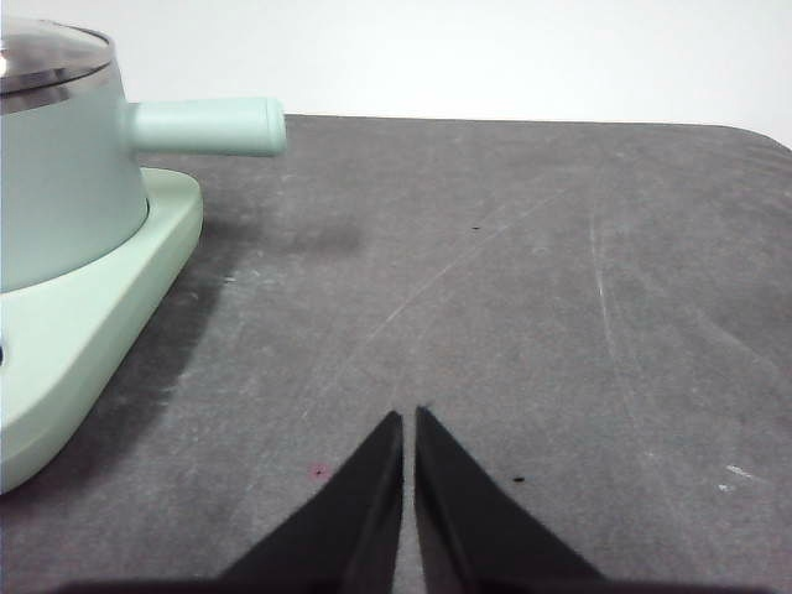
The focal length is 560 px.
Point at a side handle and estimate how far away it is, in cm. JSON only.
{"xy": [204, 125], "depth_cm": 29.7}
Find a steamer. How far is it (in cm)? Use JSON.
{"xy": [56, 186], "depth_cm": 25.8}
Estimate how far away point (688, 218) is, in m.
0.49
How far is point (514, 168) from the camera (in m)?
0.57
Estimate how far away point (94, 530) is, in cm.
22.3
